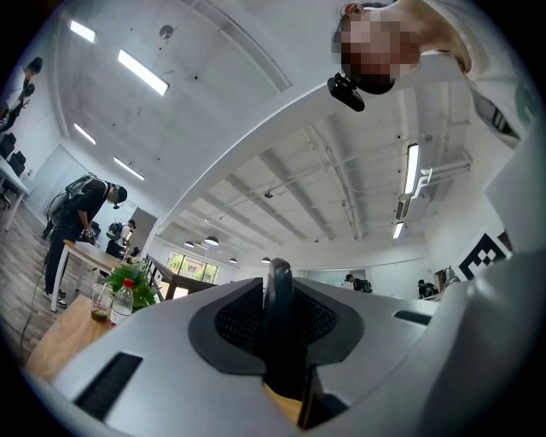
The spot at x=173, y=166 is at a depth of 3.49 m.
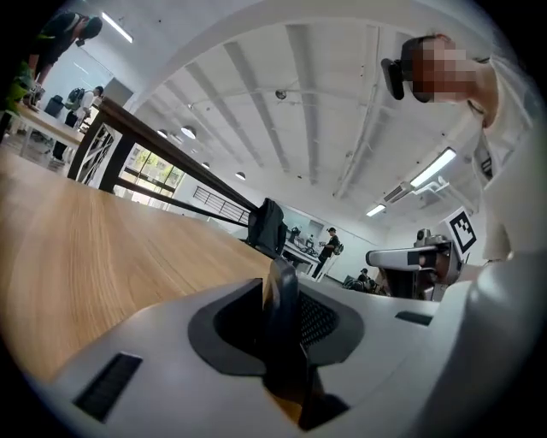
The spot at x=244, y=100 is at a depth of 3.00 m.
